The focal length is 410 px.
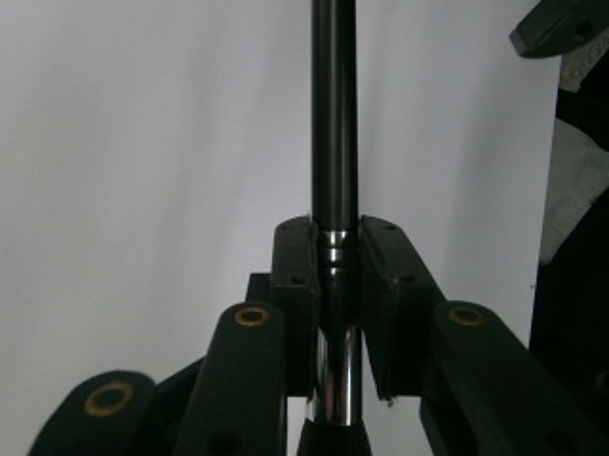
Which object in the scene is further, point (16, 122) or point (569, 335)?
point (569, 335)

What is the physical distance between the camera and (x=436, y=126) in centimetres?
21.3

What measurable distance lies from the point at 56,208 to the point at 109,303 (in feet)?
0.179

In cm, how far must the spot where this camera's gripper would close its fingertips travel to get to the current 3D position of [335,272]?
2.6

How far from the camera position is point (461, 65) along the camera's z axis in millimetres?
221

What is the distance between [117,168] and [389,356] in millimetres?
175

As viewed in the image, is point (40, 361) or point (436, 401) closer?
point (436, 401)

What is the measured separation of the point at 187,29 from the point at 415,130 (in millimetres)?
133

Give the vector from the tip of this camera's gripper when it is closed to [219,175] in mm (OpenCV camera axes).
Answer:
(-48, -33, 89)

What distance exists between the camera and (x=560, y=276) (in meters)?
0.303

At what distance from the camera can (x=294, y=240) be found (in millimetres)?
87

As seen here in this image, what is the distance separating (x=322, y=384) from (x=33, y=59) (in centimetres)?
22.8

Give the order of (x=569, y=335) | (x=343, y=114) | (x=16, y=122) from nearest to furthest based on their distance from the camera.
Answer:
(x=343, y=114) < (x=16, y=122) < (x=569, y=335)

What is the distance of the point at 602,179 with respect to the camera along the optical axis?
0.342m

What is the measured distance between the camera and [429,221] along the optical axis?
202 mm

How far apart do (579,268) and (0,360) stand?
0.351m

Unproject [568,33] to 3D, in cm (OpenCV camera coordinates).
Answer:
(6.3, -4.7, 10.0)

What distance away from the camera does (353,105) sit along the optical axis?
91mm

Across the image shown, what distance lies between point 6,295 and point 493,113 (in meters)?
0.255

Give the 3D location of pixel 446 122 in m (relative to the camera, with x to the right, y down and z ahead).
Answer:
(0.073, -0.054, 0.214)

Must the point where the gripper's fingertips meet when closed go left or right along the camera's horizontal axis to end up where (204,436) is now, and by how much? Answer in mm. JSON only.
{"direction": "left", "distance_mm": 18}

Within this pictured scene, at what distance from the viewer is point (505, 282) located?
0.648ft

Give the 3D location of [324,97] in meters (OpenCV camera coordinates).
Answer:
(0.004, -0.028, 0.090)

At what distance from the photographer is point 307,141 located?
0.684 ft

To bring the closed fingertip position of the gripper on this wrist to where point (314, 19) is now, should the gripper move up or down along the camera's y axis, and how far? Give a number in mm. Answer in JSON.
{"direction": "up", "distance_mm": 55}

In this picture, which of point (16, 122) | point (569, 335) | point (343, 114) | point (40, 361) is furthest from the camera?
point (569, 335)

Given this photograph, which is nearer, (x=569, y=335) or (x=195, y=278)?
(x=195, y=278)
